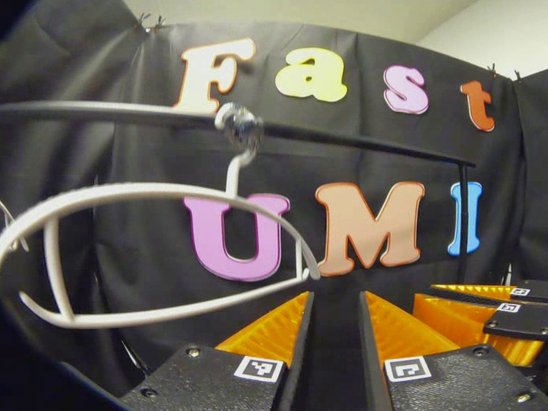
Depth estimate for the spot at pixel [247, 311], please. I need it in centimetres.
About 65.0 centimetres from the camera.
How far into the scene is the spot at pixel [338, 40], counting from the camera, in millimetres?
Maybe 687 millimetres.
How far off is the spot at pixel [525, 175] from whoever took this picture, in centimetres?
Estimated at 54.4 centimetres.
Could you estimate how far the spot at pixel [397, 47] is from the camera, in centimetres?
Roughly 68.3 centimetres.
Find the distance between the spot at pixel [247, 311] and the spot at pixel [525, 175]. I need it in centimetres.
About 104.2 centimetres.
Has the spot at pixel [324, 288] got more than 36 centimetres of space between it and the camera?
Yep
